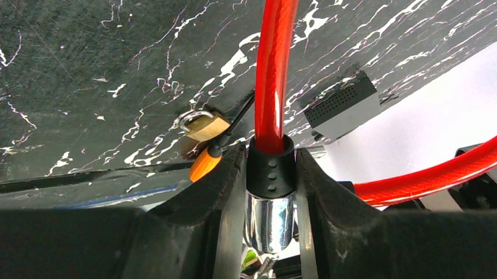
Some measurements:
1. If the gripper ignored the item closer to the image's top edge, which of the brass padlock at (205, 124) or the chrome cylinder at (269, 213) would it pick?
the chrome cylinder
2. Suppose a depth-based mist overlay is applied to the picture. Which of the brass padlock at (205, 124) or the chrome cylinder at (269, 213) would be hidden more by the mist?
the brass padlock
